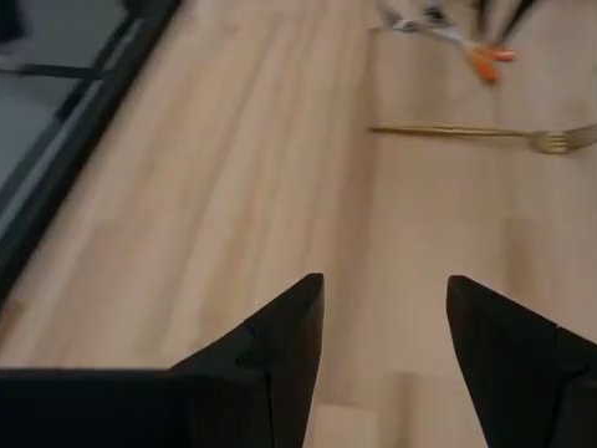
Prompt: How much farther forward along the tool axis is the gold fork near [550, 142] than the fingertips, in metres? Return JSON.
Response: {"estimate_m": 0.289}

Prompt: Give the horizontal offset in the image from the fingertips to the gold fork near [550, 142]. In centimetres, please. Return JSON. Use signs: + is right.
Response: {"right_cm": 17.3}

